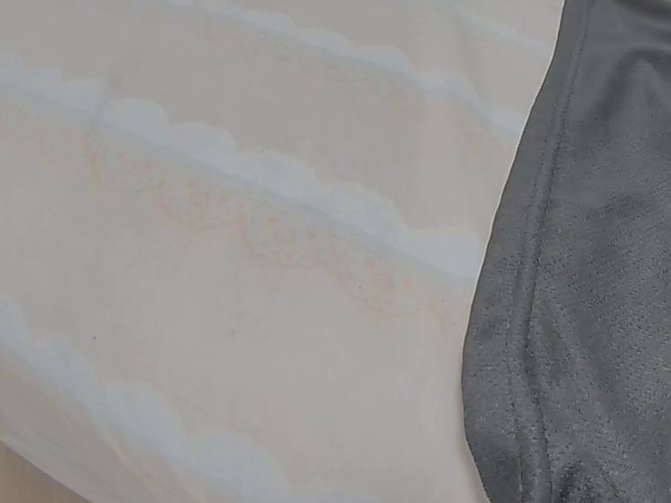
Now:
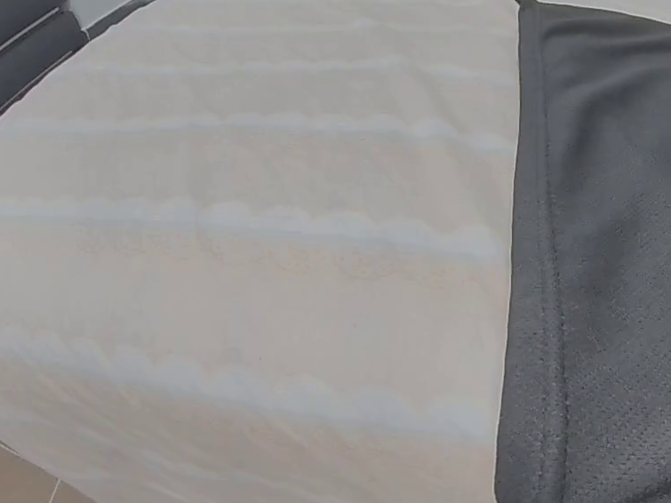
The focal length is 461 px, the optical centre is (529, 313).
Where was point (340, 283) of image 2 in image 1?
[236, 258]
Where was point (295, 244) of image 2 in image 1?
[199, 182]
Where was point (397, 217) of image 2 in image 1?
[354, 183]
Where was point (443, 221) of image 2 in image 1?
[417, 208]
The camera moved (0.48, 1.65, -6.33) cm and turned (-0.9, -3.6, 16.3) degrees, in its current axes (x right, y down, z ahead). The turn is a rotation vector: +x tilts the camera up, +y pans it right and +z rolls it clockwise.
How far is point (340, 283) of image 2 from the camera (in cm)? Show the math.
Same point in image 1: (236, 258)
Lens distortion: too large to triangulate
Depth by eye ~ 17.3 cm
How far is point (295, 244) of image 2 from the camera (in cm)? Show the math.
Same point in image 1: (199, 182)
Lens distortion: too large to triangulate
Depth by eye ~ 17.9 cm
